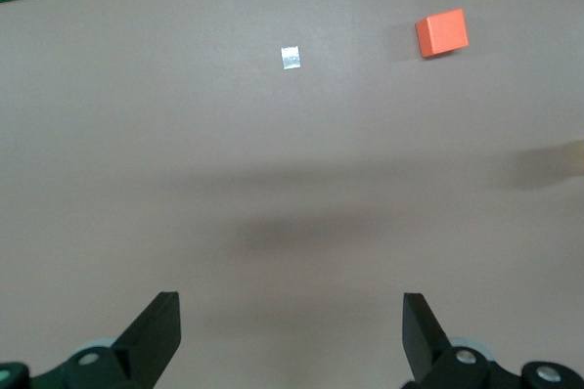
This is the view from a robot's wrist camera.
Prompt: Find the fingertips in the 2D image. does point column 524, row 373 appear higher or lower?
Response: Lower

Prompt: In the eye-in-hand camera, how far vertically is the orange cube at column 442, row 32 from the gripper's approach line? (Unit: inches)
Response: 7.8 in up

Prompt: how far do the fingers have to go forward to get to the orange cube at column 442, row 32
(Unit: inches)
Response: Around 13.9 in

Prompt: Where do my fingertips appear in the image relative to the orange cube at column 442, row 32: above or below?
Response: Below

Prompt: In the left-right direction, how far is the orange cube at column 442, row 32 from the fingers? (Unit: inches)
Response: 7.0 in right

